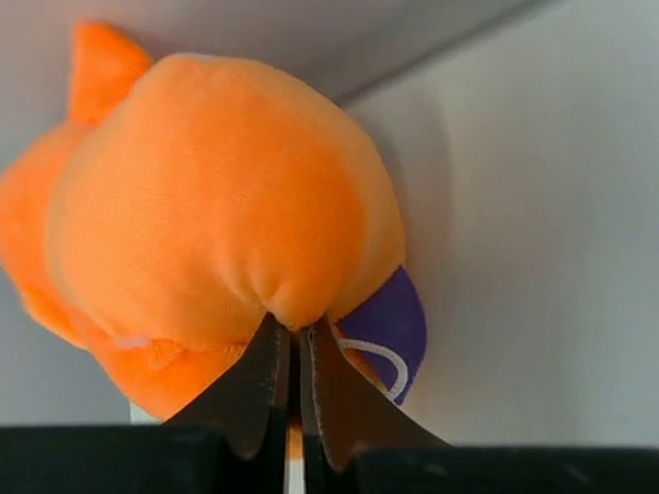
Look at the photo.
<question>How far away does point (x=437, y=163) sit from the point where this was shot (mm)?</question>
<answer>174 mm.</answer>
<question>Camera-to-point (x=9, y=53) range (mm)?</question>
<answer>190 mm.</answer>
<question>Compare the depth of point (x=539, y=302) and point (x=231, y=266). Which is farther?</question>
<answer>Point (x=539, y=302).</answer>
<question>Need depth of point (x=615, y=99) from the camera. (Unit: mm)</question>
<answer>139 mm.</answer>
